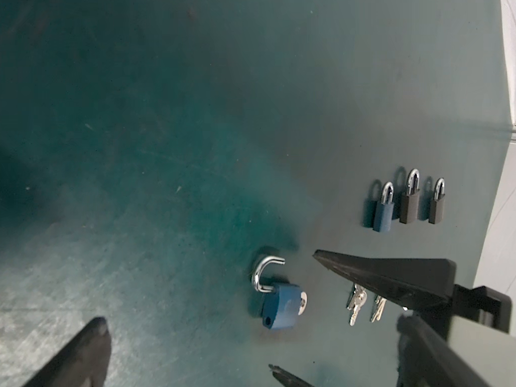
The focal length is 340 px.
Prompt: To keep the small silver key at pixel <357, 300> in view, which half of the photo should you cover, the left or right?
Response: Left

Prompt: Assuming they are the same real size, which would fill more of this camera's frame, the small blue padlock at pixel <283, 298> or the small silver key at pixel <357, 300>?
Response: The small blue padlock

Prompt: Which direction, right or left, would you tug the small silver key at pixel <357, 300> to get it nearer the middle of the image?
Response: Left

